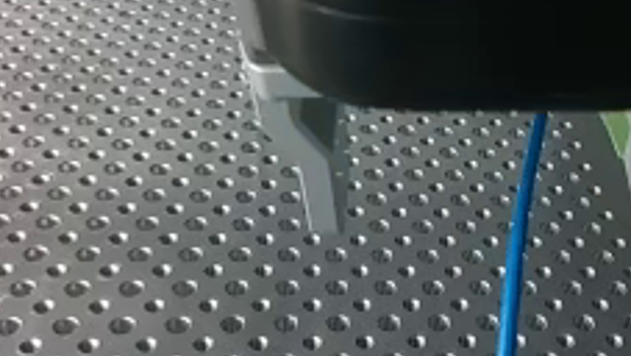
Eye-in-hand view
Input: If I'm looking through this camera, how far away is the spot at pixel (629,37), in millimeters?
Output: 93
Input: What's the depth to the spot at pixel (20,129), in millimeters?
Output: 435
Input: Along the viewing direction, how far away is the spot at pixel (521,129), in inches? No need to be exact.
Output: 18
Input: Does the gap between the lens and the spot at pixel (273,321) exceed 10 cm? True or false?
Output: true
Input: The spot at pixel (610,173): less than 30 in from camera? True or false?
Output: true
